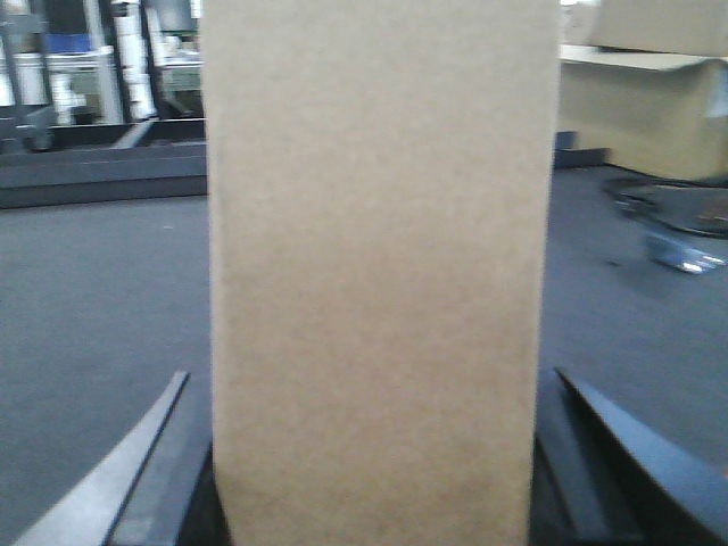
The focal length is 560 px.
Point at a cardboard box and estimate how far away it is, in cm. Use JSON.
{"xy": [375, 263], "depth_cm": 8.4}
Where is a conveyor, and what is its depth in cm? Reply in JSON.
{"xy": [101, 284], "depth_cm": 77.5}
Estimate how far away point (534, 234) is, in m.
0.085
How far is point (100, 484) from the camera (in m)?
0.077
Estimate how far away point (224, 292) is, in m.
0.085
